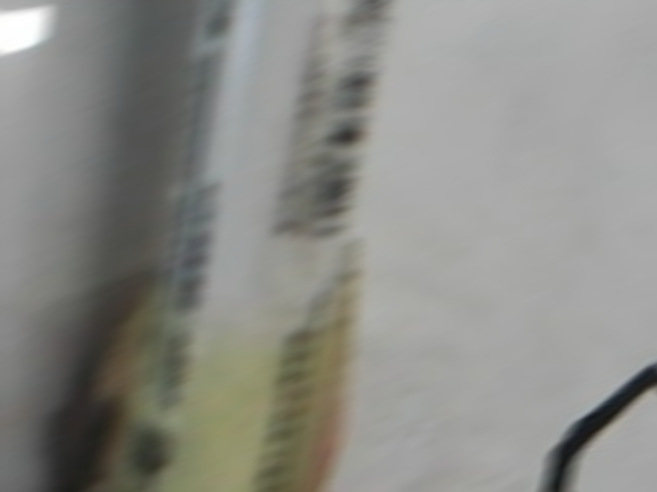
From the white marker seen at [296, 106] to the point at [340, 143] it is 5 millimeters.
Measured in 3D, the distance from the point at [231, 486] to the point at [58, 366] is 24 millimeters.
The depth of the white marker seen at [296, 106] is 81 millimeters.
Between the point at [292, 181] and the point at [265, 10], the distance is 13 millimeters.
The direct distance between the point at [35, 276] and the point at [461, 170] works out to 44 millimeters.
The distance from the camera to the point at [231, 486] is 89 millimeters.
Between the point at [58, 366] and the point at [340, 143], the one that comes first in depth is the point at [340, 143].
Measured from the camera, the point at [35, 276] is 99 millimeters away.
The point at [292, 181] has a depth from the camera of 83 millimeters.
